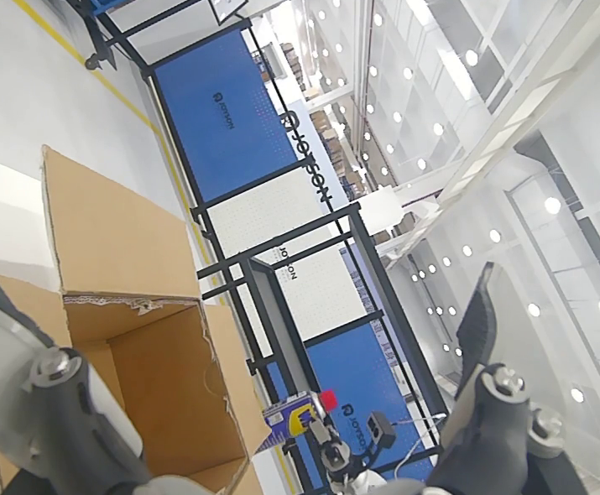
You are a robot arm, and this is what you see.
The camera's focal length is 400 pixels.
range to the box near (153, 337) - 0.6 metres.
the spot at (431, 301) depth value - 6.0 metres.
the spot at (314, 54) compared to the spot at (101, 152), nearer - The spot at (101, 152).
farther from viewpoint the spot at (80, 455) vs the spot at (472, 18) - The spot at (472, 18).
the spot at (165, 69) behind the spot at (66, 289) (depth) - 3.5 metres.
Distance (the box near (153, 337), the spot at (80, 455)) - 0.6 metres.
